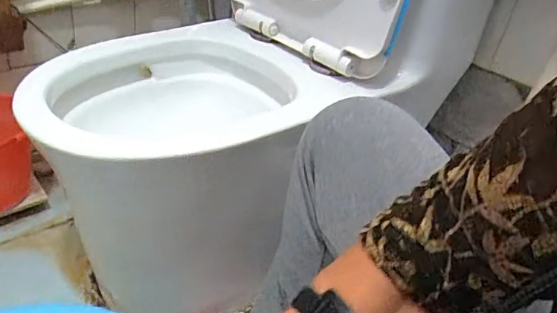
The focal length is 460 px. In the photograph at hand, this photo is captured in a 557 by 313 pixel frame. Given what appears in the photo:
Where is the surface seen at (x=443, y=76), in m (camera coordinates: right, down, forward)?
(0.259, -0.130, 0.785)

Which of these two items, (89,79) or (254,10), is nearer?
(89,79)

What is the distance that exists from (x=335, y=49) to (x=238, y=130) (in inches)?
9.09

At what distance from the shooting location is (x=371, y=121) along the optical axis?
45.1 centimetres

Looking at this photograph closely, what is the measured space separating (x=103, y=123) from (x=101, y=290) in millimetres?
288

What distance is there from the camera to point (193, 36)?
802mm

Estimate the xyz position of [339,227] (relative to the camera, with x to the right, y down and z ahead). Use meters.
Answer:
(0.054, 0.065, 0.444)

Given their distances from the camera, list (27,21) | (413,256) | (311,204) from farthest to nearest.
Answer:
(27,21), (311,204), (413,256)

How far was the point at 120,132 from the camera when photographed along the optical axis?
0.757 metres

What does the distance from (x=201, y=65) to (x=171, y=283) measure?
376mm

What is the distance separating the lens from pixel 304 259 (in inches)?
20.12

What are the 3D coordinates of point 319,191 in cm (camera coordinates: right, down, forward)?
(3.7, 3.3, 46.1)

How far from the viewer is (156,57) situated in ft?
2.509

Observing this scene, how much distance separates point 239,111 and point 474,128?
17.51 inches

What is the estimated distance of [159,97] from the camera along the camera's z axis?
0.796m

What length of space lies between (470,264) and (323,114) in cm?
22.1

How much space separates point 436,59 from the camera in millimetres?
735

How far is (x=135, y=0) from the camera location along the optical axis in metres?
1.006

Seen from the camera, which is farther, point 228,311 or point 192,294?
point 228,311

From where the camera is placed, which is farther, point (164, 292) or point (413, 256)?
point (164, 292)

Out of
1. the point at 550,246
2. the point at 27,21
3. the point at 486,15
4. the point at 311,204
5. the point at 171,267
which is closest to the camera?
the point at 550,246

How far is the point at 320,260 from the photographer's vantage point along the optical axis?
48.9cm

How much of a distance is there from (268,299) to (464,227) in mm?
366
